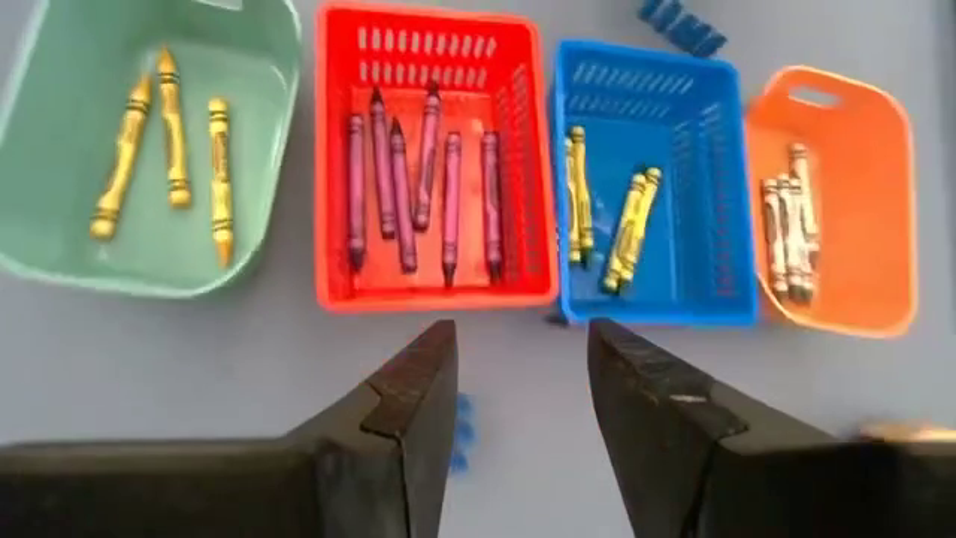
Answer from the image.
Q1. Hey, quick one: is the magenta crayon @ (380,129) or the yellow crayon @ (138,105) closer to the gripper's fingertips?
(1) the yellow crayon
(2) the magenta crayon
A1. (2) the magenta crayon

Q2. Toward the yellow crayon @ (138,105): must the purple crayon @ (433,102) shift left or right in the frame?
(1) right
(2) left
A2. (2) left

